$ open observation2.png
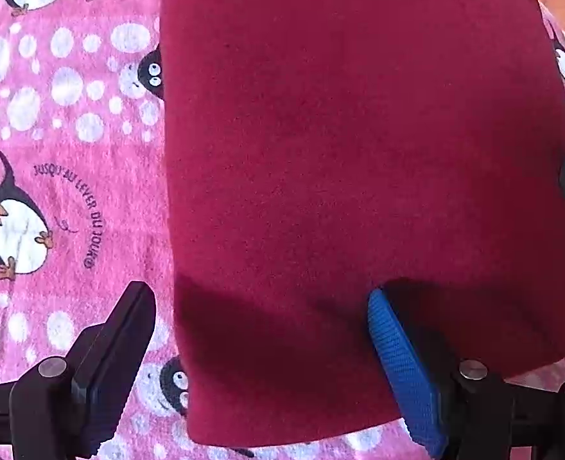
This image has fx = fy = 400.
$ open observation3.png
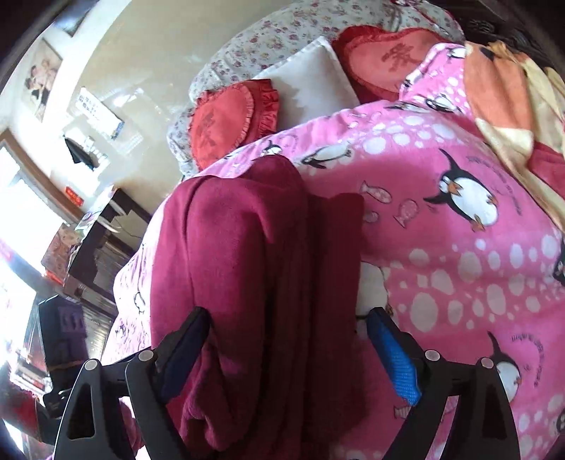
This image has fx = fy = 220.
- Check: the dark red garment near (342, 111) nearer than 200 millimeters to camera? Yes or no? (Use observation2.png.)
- yes
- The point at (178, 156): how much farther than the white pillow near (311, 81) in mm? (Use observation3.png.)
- 367 millimeters
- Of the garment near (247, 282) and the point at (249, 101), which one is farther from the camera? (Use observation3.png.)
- the point at (249, 101)
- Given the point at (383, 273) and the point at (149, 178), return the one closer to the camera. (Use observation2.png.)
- the point at (383, 273)
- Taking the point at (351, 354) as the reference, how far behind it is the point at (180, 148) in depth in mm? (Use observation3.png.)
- 686 millimeters
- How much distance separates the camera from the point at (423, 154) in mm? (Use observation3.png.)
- 122 millimeters
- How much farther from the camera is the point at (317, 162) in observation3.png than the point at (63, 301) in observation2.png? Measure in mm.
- 38 millimeters
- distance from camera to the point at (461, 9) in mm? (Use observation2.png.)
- 134 millimeters
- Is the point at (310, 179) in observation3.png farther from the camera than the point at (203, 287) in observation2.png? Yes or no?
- yes
